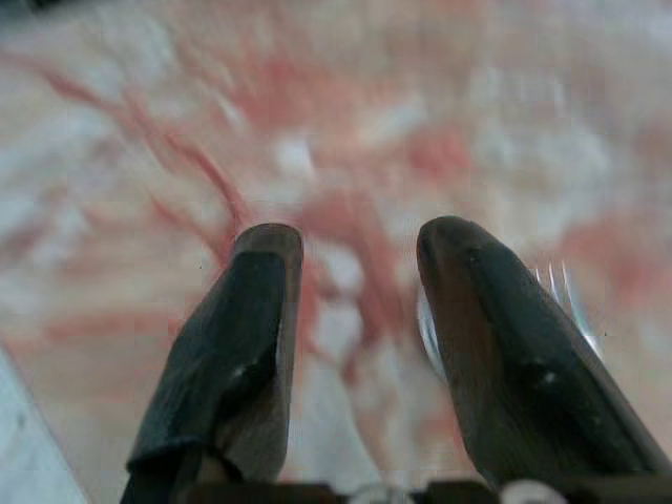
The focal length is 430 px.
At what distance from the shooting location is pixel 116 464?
0.179m

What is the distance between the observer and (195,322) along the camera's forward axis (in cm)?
6.6

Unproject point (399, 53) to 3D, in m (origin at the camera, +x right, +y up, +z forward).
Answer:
(0.056, 0.171, 0.368)

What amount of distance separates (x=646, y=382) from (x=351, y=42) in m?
0.352

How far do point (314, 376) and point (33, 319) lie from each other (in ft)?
0.559

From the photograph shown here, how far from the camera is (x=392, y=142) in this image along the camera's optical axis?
28.8 centimetres

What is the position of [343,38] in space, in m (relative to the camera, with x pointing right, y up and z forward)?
(0.008, 0.200, 0.401)

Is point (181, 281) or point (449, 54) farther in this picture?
point (449, 54)

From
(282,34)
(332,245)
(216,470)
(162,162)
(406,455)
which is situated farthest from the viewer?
(282,34)

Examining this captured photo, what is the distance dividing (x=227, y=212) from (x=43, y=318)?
0.119 meters

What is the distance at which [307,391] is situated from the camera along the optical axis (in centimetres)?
18.6

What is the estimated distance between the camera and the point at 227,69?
0.394 meters

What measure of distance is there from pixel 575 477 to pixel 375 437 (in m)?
0.120

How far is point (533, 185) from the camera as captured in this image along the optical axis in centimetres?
24.5

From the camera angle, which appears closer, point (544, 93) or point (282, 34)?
point (544, 93)

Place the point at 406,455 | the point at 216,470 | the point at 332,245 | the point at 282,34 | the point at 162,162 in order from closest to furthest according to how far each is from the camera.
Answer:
1. the point at 216,470
2. the point at 406,455
3. the point at 332,245
4. the point at 162,162
5. the point at 282,34

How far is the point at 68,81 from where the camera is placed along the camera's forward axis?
43.7 cm

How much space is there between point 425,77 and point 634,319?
0.234 metres

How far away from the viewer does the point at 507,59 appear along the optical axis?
33.8 cm

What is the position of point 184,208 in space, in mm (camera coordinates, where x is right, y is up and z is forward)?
(-99, 25, 276)

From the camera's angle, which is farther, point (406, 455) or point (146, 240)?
point (146, 240)

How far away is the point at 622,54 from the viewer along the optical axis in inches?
12.64

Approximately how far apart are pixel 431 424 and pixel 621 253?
130 mm
